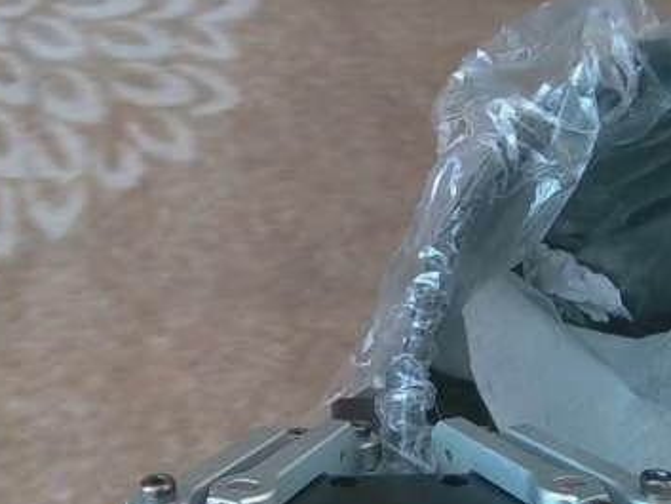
Behind the point at (447, 191), at a greater camera distance, sits the point at (289, 415), by 28.9 cm.
Taking the point at (487, 196) as the reference, the point at (341, 12) is farther away by 43.2 cm.
Seen from the camera, the point at (25, 252) lies at a depth of 48.5 cm.
Measured from the camera, the point at (295, 71) is 58.3 cm away.
Along the camera's viewing axis, the point at (65, 305) is 47.4 cm out.
The straight-line distance between the point at (487, 196) and the point at (289, 415) is 31.4 cm.
